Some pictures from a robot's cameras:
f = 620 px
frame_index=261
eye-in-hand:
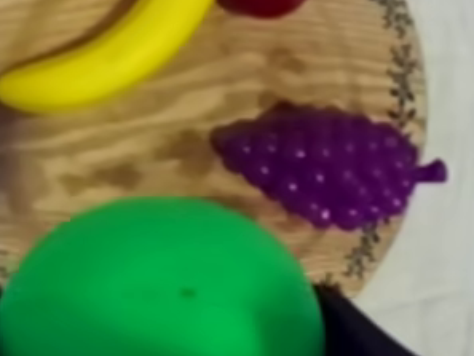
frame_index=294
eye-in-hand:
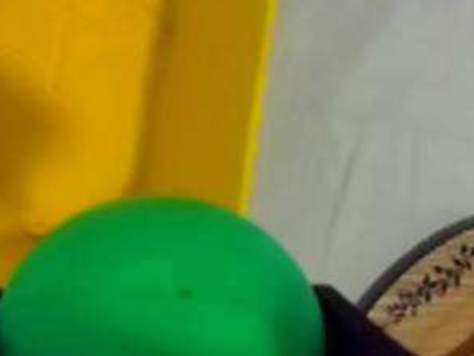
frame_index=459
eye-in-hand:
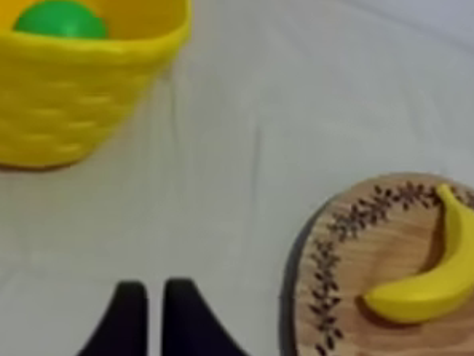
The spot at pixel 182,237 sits 39.9 centimetres from the camera.
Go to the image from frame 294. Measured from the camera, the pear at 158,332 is 10.5 centimetres away.
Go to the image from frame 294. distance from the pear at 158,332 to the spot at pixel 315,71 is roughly 30.6 centimetres
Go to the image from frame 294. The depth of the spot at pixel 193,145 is 31.2 centimetres.
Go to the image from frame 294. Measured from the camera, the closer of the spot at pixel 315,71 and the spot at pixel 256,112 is the spot at pixel 256,112.
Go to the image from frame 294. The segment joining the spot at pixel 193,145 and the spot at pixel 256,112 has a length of 5.7 centimetres.
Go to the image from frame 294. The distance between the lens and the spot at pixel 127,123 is 36.0 centimetres.
